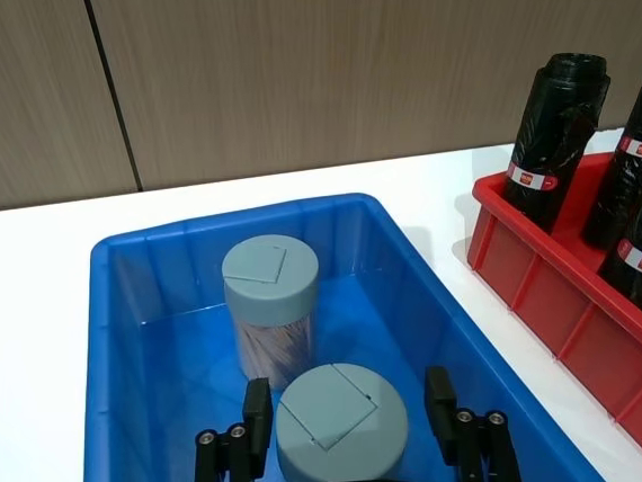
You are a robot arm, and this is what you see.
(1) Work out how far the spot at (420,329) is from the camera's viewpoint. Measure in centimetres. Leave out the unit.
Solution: 24.8
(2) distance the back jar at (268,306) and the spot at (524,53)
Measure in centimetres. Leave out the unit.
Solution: 42.4
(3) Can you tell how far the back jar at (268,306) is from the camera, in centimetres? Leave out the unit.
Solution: 20.0
